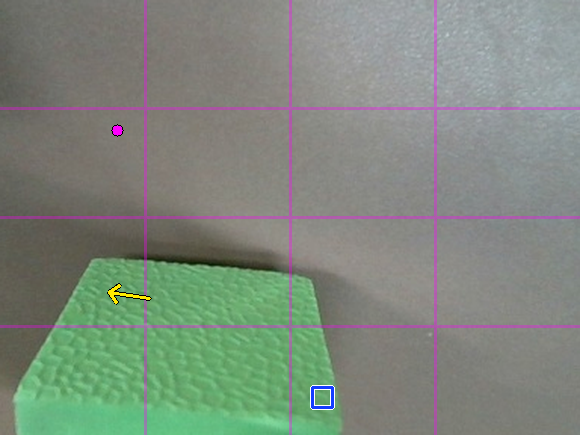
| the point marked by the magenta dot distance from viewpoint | 16.0 cm |
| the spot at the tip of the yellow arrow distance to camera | 14.1 cm |
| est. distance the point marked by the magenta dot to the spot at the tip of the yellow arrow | 4.7 cm |
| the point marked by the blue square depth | 11.6 cm |
